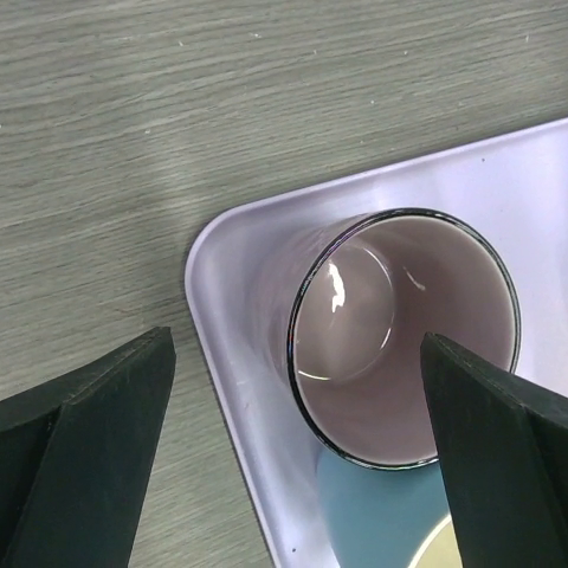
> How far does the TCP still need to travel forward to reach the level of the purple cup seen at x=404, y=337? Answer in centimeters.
4.5
